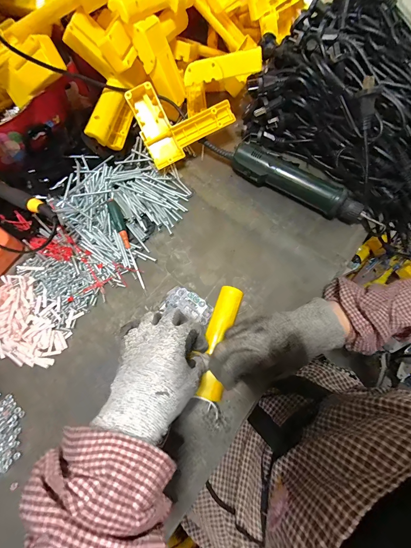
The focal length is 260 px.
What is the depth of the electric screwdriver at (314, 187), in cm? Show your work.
Opposite edges: (233, 153), (384, 226)
Physical size across the line of sight ≈ 26.7 cm
Apparent size = √((384 − 233)² + (226 − 153)²) = 168 px
Depth = focal length × physical size / apparent size = 260 × 26.7 / 168 = 41.3 cm
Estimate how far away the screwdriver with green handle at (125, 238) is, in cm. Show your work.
Opposite edges: (108, 200), (145, 289)
Physical size across the line of sight ≈ 14.2 cm
Apparent size = √((145 − 108)² + (289 − 200)²) = 96 px
Depth = focal length × physical size / apparent size = 260 × 14.2 / 96 = 38.5 cm
